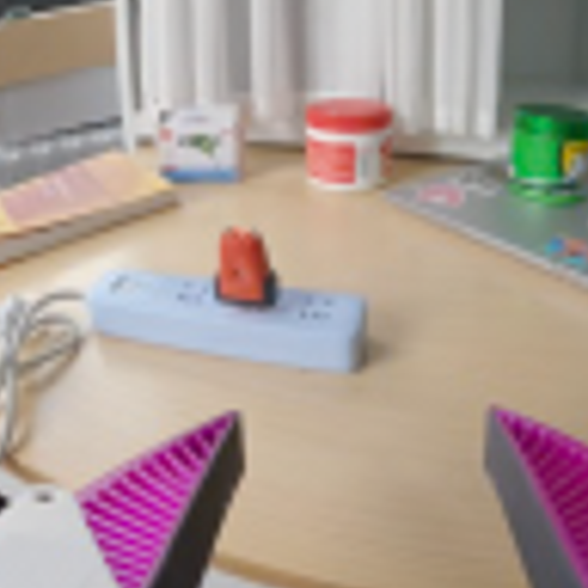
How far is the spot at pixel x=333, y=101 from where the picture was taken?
59.2 centimetres

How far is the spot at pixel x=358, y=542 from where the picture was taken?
22.1 centimetres

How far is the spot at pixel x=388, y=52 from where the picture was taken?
56.7 centimetres

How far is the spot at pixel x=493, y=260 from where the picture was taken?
43.2 centimetres

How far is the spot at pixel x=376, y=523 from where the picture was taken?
22.9 centimetres

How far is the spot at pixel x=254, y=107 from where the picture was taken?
67.4 centimetres

